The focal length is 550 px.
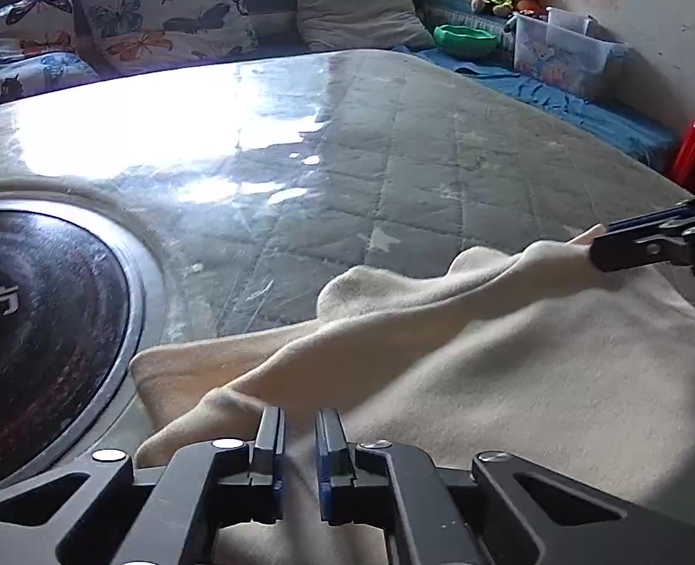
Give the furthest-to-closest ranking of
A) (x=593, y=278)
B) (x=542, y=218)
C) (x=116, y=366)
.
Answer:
(x=542, y=218)
(x=593, y=278)
(x=116, y=366)

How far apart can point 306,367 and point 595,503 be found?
0.11 metres

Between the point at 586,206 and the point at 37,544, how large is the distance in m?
0.41

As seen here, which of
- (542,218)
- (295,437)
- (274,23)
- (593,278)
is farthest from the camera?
(274,23)

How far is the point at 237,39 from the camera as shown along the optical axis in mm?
1846

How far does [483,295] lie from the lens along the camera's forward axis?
236 mm

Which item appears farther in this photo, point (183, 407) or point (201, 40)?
point (201, 40)

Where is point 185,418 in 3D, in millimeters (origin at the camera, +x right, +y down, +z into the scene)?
(-46, 39, 149)

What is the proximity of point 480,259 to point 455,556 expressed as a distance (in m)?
0.22

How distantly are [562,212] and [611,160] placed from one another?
16.6 cm

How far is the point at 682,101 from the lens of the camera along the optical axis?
1712 mm

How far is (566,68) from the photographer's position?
1.85 m

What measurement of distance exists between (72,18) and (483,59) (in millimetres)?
1585

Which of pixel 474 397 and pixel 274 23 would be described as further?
pixel 274 23

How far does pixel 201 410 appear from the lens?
0.15 metres

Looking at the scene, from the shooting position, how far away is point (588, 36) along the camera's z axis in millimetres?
1765

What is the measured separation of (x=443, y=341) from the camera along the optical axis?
21.7cm

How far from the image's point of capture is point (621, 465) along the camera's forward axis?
172 millimetres

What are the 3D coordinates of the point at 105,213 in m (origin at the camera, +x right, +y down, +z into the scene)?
(-0.143, -0.042, 0.302)

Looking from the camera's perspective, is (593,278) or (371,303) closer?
(371,303)

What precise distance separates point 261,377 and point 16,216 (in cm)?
23.1

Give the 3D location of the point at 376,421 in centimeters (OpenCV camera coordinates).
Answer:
(0.9, 4.2, 16.3)

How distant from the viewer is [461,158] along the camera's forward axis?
0.42m
